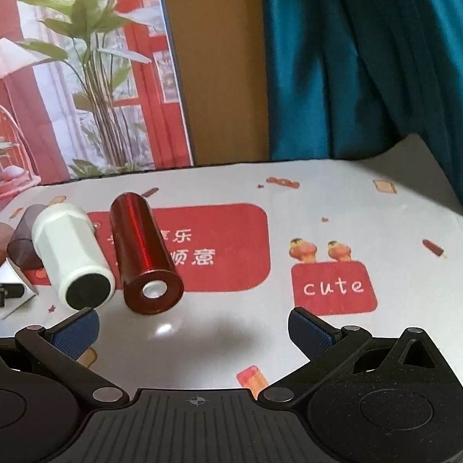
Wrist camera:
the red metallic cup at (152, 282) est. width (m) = 0.057
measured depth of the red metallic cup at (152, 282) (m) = 0.286
